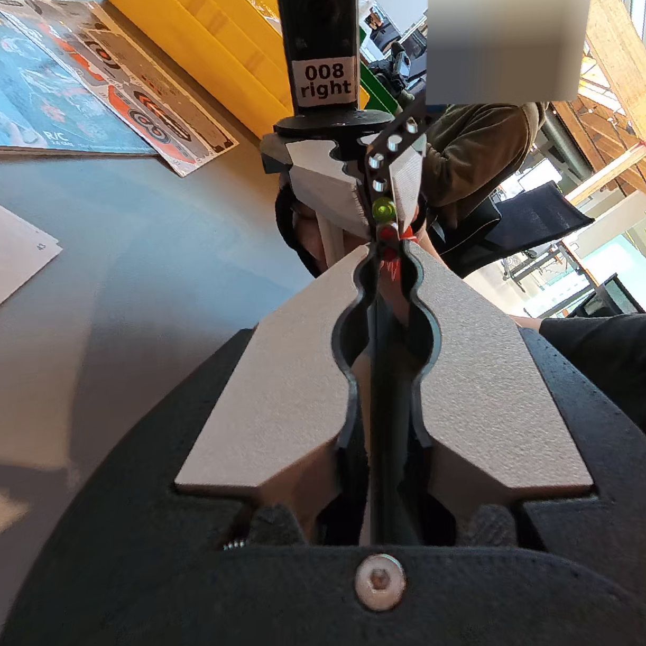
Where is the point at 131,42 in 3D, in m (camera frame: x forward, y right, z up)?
(0.416, -0.174, 0.269)

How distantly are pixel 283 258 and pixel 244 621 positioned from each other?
35.5cm

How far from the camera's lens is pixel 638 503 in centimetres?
5.7

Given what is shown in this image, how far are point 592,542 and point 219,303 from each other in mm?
272

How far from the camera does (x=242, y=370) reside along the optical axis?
0.090 metres

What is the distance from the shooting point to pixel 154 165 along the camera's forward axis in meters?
0.339

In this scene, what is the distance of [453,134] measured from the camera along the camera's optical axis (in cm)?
109.4

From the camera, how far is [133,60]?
397 millimetres

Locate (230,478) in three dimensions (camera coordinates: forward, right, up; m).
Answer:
(0.071, -0.013, -0.023)

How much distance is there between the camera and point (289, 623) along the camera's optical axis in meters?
0.051

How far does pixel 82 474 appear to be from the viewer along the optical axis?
195 millimetres

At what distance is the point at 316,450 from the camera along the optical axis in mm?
73

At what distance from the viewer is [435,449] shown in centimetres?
7.0

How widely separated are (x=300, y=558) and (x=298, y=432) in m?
0.022

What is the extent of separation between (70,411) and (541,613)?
0.202 m

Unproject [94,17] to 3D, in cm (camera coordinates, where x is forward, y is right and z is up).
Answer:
(39.5, -19.7, 27.5)
